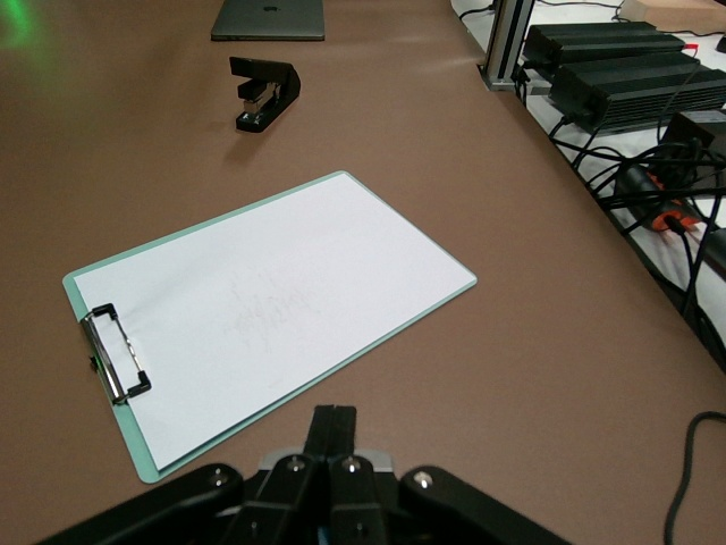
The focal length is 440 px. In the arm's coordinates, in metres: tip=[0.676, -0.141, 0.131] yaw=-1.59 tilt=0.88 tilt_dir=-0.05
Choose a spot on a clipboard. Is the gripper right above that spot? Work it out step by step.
Clipboard: pixel (243, 307)
Spot straight below the gripper: (341, 529)
Offset right in the picture ≈ -0.086 m
Offset up in the picture ≈ 0.170 m
Picture right, in the arm's axes = (cos(yaw), sin(yaw)) = (cos(-1.59), sin(-1.59)) = (-0.019, -1.000)
Picture up, in the arm's axes = (-sin(yaw), cos(yaw)) = (1.000, -0.019)
Move = offset right × picture right + offset up × picture up = -0.086 × (-0.019, -1.000) + 0.170 × (1.000, -0.019) = (0.172, 0.083) m
Goal = tip + move = (0.676, -0.141) + (0.172, 0.083) = (0.848, -0.058) m
Distance to move = √(0.172² + 0.083²) = 0.191 m
Lined up (within 0.02 m)? 0.191 ≥ 0.02, so no
